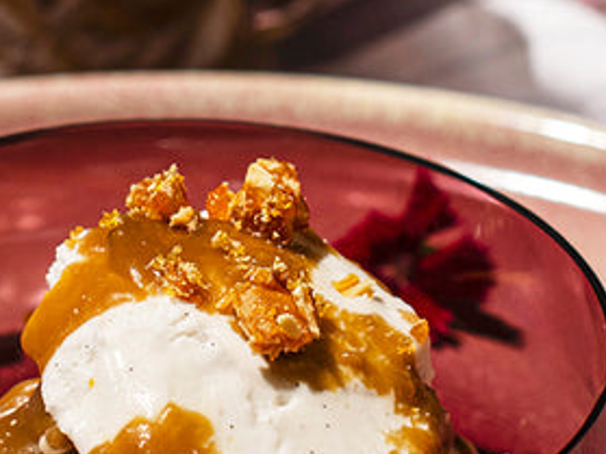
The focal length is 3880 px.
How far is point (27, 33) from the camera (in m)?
0.77
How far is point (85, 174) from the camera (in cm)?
63.2
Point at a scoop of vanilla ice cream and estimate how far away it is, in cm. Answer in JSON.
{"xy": [229, 396], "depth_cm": 54.3}
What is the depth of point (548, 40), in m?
0.77
